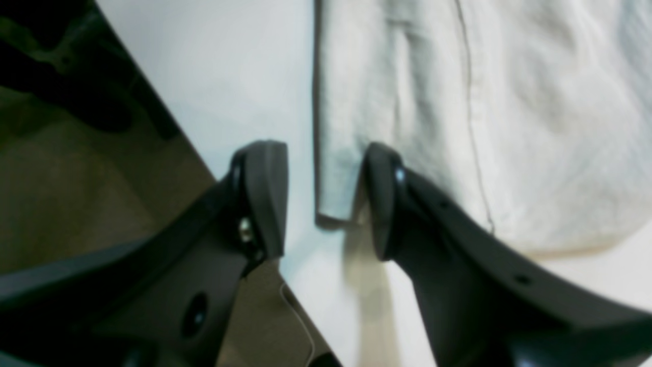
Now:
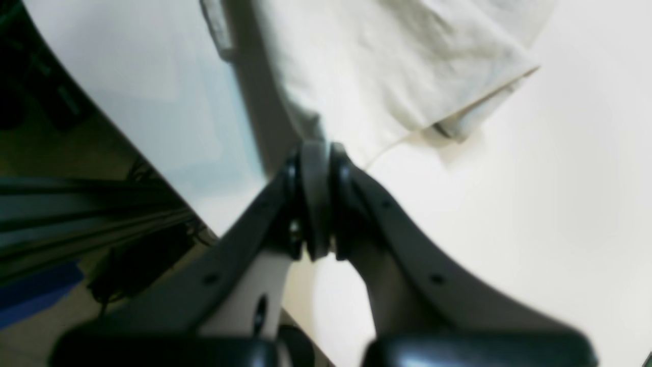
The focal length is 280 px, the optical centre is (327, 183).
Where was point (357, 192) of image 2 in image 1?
on the gripper
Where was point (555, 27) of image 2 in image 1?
out of view
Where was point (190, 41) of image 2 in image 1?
[342, 137]
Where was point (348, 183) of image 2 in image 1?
on the gripper
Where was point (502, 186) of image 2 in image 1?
out of view
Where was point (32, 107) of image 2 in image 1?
[141, 118]
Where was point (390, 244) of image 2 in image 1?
on the gripper
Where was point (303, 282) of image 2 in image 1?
out of view
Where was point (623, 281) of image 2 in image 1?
out of view
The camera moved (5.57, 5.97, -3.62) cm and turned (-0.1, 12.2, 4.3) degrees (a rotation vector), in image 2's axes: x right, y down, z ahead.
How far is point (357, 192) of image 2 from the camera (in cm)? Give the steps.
Match in image 1: it moves with the camera, so can't triangulate
Depth ≈ 9.1 cm
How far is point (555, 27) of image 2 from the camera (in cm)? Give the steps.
Match in image 1: out of view, so can't triangulate
Depth ≈ 19.8 cm
